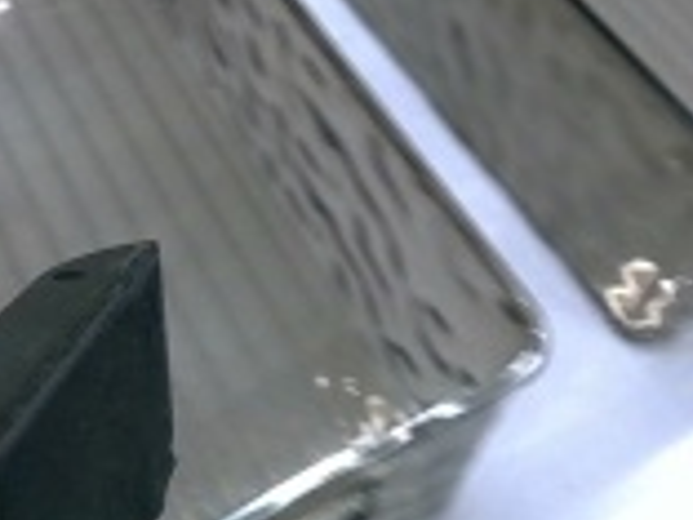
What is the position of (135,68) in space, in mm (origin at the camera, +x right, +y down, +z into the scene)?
(-61, -56, 288)

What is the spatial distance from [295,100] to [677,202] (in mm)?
90

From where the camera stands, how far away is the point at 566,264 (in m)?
0.264

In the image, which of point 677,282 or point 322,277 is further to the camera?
point 322,277

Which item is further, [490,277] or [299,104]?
[299,104]

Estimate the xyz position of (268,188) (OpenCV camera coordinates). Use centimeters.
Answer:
(-2.1, -2.0, 26.8)

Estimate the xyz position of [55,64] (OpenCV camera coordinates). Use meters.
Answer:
(-0.084, -0.057, 0.287)

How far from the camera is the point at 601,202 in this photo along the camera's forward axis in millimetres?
233

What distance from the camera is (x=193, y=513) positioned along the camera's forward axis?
0.725 ft

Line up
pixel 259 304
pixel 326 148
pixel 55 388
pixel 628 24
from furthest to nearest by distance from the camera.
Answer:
pixel 628 24
pixel 259 304
pixel 326 148
pixel 55 388

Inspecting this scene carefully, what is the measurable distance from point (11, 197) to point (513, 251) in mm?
135

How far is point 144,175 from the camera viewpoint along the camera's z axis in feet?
0.881

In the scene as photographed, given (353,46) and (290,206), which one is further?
(353,46)

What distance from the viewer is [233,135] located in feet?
0.907

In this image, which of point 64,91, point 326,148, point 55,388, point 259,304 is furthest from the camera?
point 64,91

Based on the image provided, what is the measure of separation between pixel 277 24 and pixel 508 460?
0.381 feet

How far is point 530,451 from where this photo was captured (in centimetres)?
23.5

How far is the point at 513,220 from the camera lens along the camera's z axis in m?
0.270

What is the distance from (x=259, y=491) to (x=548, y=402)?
7.5cm

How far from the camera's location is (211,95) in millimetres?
284

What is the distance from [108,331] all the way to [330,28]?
0.235 meters

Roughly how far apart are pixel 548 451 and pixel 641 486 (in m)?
0.024

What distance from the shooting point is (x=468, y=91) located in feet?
0.875
